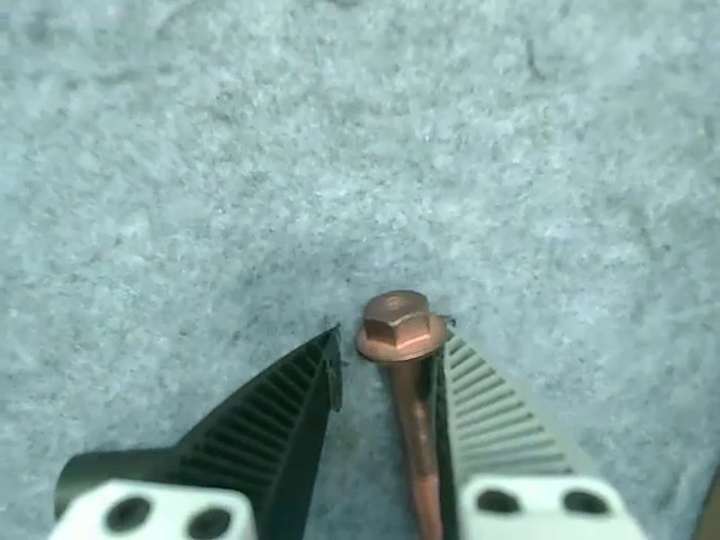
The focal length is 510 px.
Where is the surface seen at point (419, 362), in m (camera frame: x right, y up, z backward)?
(0.013, -0.021, -0.111)

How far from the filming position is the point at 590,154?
0.371 ft

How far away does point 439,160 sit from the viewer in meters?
0.11

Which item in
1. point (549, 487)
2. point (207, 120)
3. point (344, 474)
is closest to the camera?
point (549, 487)

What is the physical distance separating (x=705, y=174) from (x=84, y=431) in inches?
6.28

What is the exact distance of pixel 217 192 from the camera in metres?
0.11

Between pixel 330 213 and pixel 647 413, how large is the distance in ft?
0.31

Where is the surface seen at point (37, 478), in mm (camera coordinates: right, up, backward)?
(-82, -53, -129)

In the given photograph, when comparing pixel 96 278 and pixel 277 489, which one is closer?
pixel 277 489

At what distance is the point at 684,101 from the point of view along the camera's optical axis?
111 millimetres

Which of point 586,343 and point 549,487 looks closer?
point 549,487

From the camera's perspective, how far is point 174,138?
0.360ft

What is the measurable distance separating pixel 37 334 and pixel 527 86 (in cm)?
12.5

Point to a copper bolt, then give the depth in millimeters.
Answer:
[405,372], 111 millimeters

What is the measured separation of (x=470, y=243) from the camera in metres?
0.12

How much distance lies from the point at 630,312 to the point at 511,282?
0.100 feet

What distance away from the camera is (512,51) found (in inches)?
4.22

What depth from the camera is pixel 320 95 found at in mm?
108
